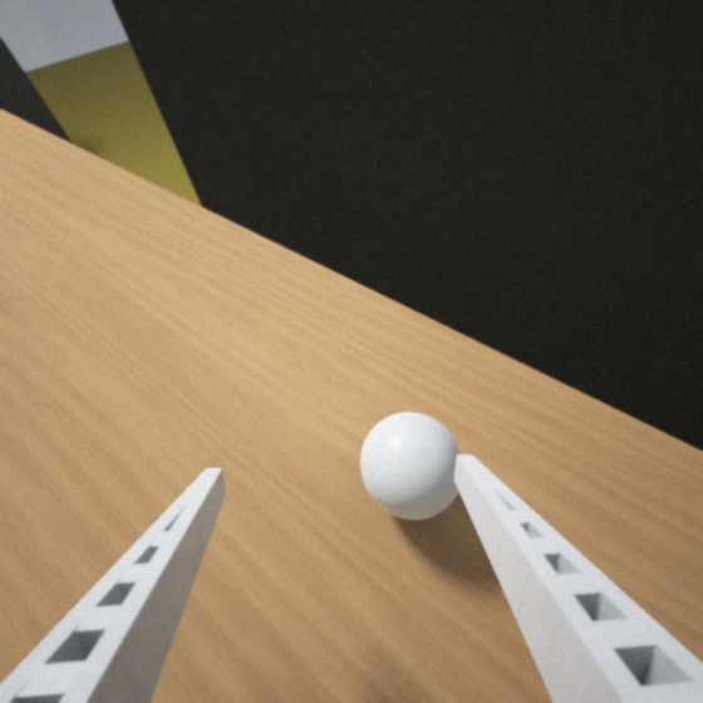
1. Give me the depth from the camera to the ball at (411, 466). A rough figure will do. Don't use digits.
One hundred ten millimetres
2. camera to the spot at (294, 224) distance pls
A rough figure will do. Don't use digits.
Five hundred sixty-two millimetres
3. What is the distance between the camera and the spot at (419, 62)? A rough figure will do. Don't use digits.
Two hundred ninety-one millimetres
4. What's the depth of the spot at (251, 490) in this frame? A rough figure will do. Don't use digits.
One hundred forty-four millimetres
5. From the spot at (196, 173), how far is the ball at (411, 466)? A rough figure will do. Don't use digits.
Seven hundred twenty-four millimetres
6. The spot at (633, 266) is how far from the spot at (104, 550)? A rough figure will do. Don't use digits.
Four hundred thirty-six millimetres
